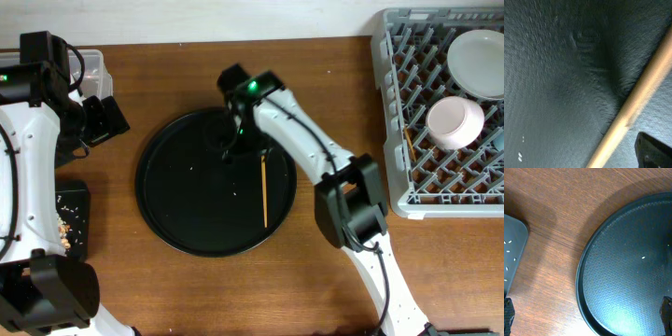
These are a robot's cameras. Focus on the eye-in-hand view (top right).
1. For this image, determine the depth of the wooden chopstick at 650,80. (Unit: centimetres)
Looks like 11 cm.
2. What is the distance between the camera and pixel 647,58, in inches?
It's roughly 4 in from the lens.
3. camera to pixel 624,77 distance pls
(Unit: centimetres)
About 11 cm.
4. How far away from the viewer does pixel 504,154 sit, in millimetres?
I'd say 145 mm.
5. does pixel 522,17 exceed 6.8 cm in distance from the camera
Yes
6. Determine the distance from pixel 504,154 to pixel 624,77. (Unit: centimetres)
About 14 cm.
